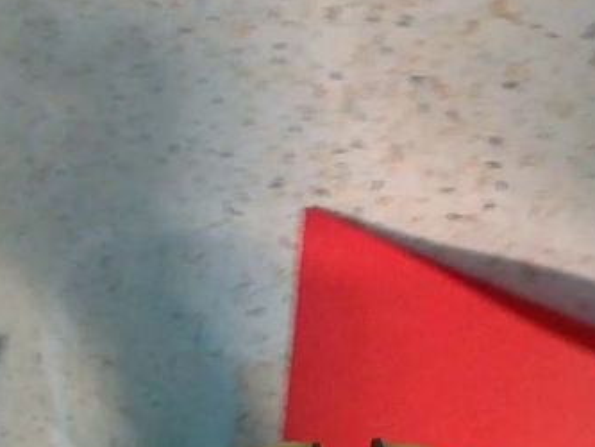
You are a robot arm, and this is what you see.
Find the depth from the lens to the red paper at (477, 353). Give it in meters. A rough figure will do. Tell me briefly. 0.14 m from the camera.
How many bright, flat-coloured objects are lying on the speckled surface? Just one
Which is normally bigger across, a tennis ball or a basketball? A basketball
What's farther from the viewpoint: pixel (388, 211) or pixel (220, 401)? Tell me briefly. Pixel (220, 401).
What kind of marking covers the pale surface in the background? Small grey and brown speckles
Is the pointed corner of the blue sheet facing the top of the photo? There's no blue sheet; it's red
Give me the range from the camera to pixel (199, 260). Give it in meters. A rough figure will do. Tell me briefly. Depth: 0.20 m.
